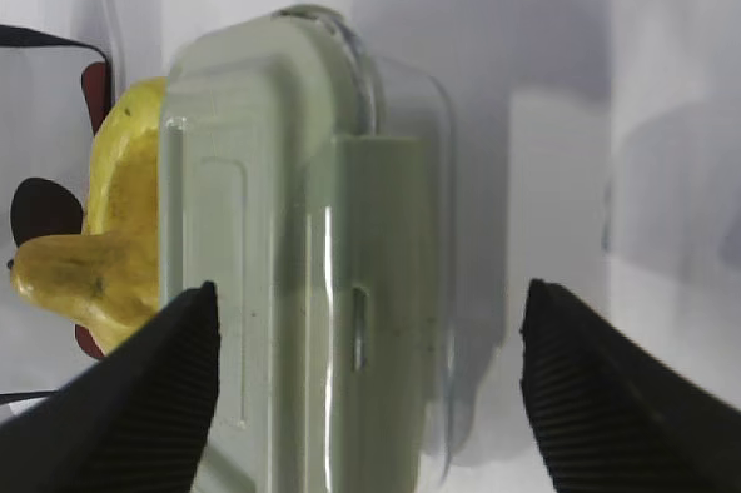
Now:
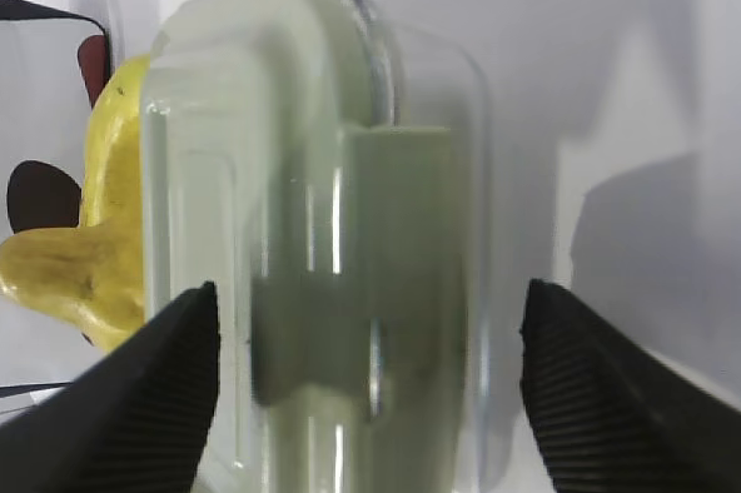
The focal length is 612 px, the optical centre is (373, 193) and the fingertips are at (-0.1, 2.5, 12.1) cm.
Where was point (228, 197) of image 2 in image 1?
[239, 198]
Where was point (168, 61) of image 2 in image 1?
[185, 85]
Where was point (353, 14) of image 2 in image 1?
[344, 48]
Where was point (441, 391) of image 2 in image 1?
[412, 350]
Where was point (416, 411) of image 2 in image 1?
[393, 365]
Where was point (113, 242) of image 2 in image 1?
[122, 246]
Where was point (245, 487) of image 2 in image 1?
[249, 441]
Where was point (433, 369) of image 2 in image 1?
[406, 331]
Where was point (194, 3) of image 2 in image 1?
[210, 36]
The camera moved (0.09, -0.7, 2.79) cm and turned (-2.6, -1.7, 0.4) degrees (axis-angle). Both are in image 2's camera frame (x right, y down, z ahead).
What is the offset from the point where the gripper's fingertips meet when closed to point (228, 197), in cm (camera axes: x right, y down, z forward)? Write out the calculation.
In image 1: (239, 198)
Lens distortion: small
Corrected for the turn = (239, 198) rotated by (2.6, 1.7, -0.4) degrees = (258, 171)
Parallax in x = 258 - 228 = 30 px
Pixels from centre = 258 - 373 = -115 px
Depth = (focal length * move right - pixels from centre * move ahead) / parallax = (612 * 0.09 - (-115) * 2.79) / 30 = (55.08 - (-320.85)) / 30 = 375.93 / 30 = 12.5 cm
Right of the camera = (x - centre x) * depth / focal length = (228 - 373) * 12.5 / 612 = -3.0 cm
Down from the camera = (y - centre y) * depth / focal length = (197 - 193) * 12.5 / 612 = 0.1 cm
Offset = (right, down, depth) - fingertips = (-3.0, 0.1, 12.5) - (-0.1, 2.5, 12.1) = (-2.9, -2.4, 0.4) cm
Between the fingers? no
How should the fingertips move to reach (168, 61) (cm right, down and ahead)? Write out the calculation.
In image 1: (185, 85)
Lens distortion: small
Corrected for the turn = (185, 85) rotated by (2.6, 1.7, -0.4) degrees = (202, 58)
Parallax in x = 202 - 168 = 34 px
Pixels from centre = 202 - 373 = -171 px
Depth = (focal length * move right - pixels from centre * move ahead) / parallax = (612 * 0.09 - (-171) * 2.79) / 34 = (55.08 - (-477.09)) / 34 = 532.17 / 34 = 15.7 cm
Right of the camera = (x - centre x) * depth / focal length = (168 - 373) * 15.7 / 612 = -5.3 cm
Down from the camera = (y - centre y) * depth / focal length = (61 - 193) * 15.7 / 612 = -3.4 cm
Offset = (right, down, depth) - fingertips = (-5.3, -3.4, 15.7) - (-0.1, 2.5, 12.1) = (-5.2, -5.9, 3.6) cm
Between the fingers? no
